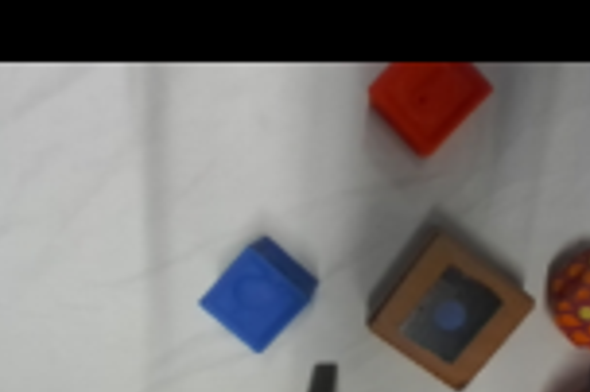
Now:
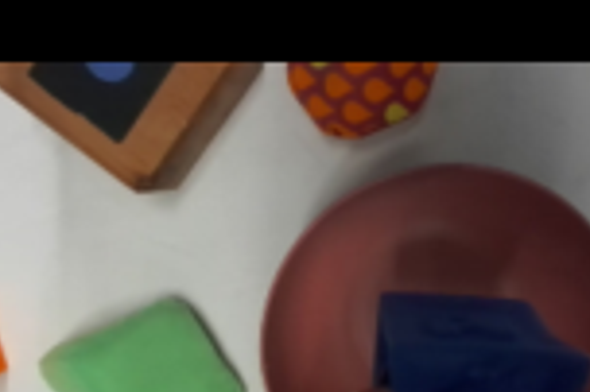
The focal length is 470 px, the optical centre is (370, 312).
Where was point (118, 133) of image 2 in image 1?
[450, 358]
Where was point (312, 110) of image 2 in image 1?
[572, 337]
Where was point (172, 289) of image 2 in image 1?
out of view
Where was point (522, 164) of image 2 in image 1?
out of view
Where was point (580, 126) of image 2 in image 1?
out of view
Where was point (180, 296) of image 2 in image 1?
out of view
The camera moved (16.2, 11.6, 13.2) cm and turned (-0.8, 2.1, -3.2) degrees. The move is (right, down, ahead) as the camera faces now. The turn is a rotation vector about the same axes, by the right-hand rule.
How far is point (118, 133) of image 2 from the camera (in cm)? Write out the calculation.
Same point in image 1: (450, 358)
Lens distortion: small
Corrected for the turn = (450, 358) rotated by (0.8, -2.1, 3.2) degrees = (430, 355)
Parallax in x = 430 - 118 = 312 px
Pixels from centre = 430 - 370 = 60 px
Depth = (focal length * move right - pixels from centre * move ahead) / parallax = (470 * 16.2 - 60 * 13.2) / 312 = (7614 - 792) / 312 = 6822 / 312 = 21.9 cm
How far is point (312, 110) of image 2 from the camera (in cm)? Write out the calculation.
Same point in image 1: (572, 337)
Lens distortion: small
Corrected for the turn = (572, 337) rotated by (0.8, -2.1, 3.2) degrees = (550, 341)
Parallax in x = 550 - 312 = 238 px
Pixels from centre = 550 - 370 = 180 px
Depth = (focal length * move right - pixels from centre * move ahead) / parallax = (470 * 16.2 - 180 * 13.2) / 238 = (7614 - 2376) / 238 = 5238 / 238 = 22.0 cm
